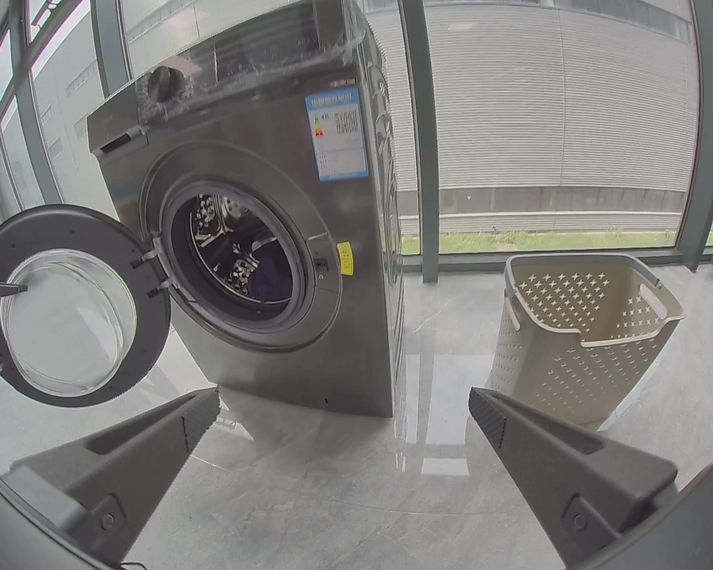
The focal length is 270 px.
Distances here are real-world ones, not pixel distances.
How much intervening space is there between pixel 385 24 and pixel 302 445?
1355 millimetres

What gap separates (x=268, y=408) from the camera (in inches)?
28.43

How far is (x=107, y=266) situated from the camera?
15.98 inches

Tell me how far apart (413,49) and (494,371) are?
0.98 meters

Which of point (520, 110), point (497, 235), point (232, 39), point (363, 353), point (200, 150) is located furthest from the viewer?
point (497, 235)

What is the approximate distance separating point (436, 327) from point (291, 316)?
576mm

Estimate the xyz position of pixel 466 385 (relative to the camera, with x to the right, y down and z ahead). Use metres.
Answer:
(0.307, 0.284, 0.712)

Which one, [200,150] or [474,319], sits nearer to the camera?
[200,150]

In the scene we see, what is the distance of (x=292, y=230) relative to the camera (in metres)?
0.40

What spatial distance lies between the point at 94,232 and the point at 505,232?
1.36m

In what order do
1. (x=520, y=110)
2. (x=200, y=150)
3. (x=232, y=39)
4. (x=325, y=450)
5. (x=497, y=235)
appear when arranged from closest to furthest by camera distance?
(x=232, y=39), (x=200, y=150), (x=325, y=450), (x=520, y=110), (x=497, y=235)

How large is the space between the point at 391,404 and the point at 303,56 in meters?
0.67

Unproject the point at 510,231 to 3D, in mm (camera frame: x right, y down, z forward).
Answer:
(673, -218, 1072)

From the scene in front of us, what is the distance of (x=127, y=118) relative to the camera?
1.027 ft

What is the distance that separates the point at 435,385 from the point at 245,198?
669 mm

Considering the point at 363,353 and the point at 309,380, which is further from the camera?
the point at 309,380

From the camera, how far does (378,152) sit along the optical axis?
343 mm

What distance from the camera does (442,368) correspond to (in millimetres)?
777

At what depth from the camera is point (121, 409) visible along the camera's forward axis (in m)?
0.69

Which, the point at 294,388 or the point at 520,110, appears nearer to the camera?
the point at 294,388

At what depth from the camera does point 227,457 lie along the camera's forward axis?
0.60 metres

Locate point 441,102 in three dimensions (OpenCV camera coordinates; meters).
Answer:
(0.315, -0.644, 0.815)

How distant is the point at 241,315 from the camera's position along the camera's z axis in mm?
575
